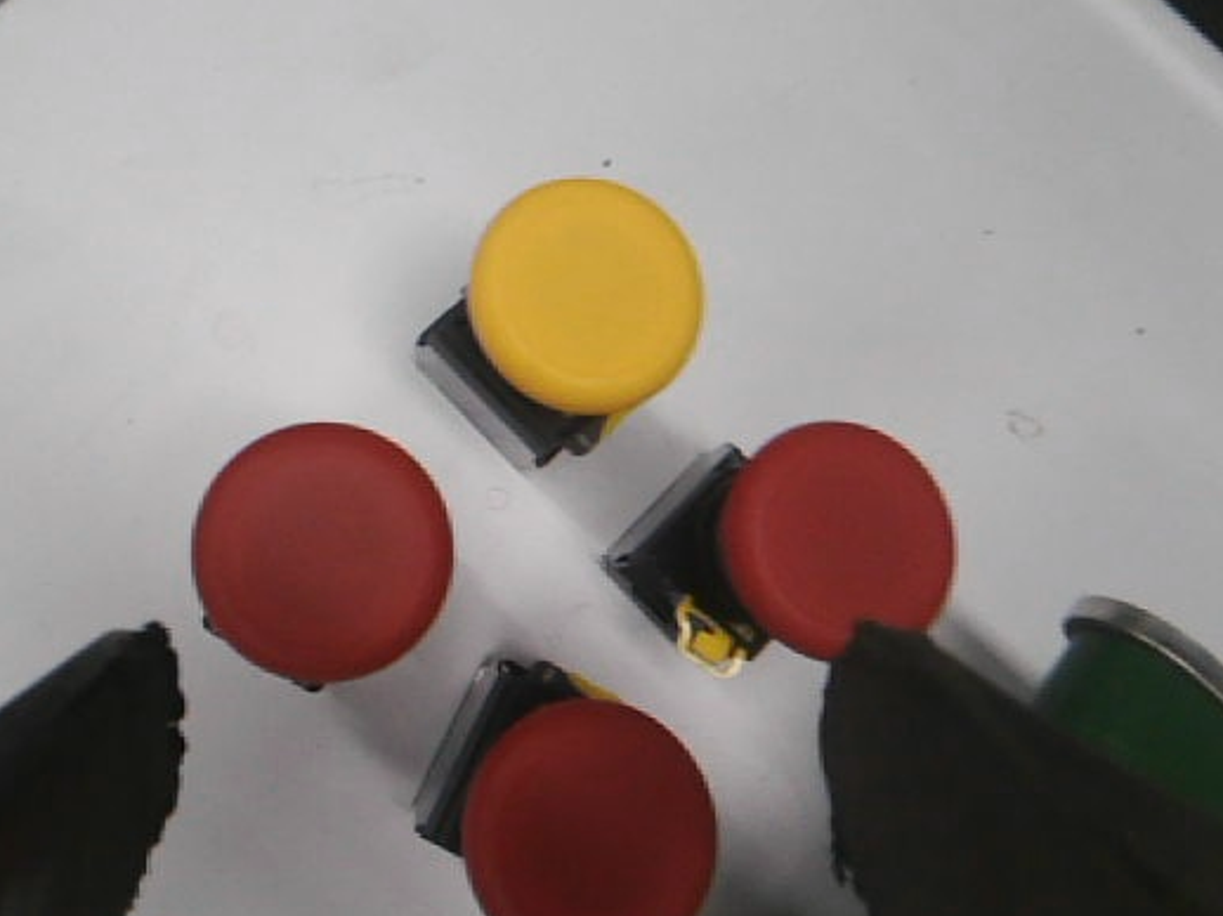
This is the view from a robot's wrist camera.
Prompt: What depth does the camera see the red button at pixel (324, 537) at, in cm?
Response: 17.0

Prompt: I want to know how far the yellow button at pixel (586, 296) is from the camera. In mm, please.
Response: 183

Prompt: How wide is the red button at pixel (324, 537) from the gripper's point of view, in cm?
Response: 3.8

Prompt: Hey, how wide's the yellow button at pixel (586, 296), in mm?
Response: 38

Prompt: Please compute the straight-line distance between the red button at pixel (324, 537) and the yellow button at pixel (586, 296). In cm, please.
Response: 5.6

